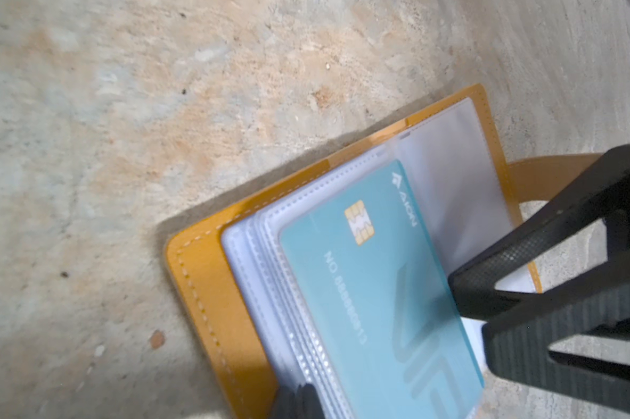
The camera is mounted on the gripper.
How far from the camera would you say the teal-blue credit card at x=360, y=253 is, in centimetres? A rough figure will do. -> The depth at the teal-blue credit card is 11 cm.
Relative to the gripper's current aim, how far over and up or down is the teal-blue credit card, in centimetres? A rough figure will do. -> To line the gripper up with the teal-blue credit card, it should move 2 cm right and 3 cm up.
